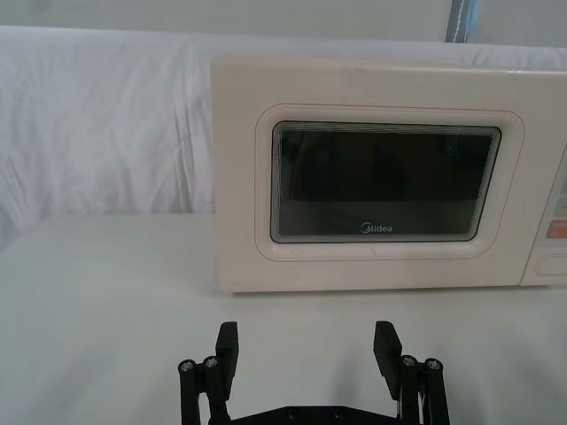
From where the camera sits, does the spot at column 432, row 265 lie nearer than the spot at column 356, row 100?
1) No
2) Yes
1
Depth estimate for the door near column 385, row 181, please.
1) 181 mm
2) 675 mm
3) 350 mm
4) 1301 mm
3
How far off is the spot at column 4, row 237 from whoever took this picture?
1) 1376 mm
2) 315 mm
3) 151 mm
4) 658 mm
4
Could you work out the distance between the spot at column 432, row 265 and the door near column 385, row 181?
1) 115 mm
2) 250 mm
1
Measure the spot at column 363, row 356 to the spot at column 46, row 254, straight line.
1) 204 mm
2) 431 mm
2
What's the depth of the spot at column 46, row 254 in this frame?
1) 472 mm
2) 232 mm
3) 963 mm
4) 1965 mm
1
